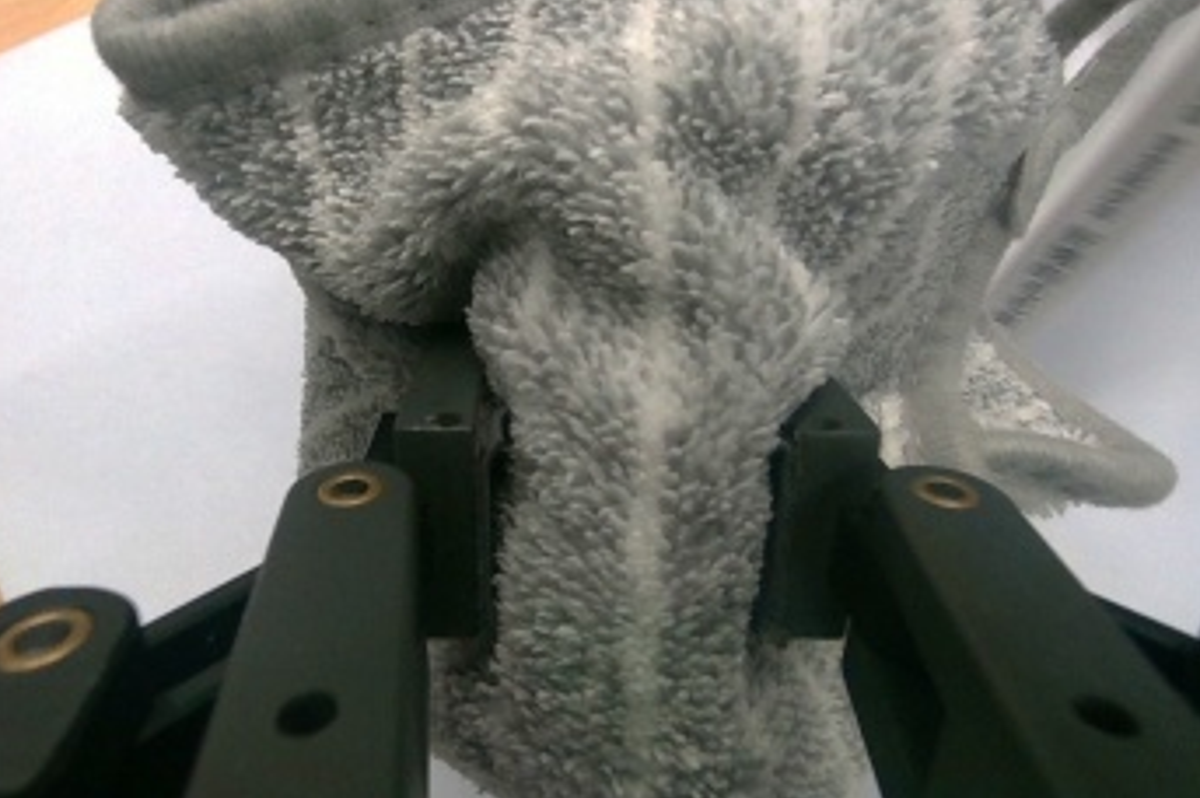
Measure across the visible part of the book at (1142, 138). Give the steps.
Physical size ≈ 1.9 cm
Opposite edges: (1111, 107), (1180, 176)
Apparent size = √((1180 − 1111)² + (176 − 107)²) = 98 px
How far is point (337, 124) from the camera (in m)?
0.089
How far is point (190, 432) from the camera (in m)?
0.228
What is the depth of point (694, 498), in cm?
7.8
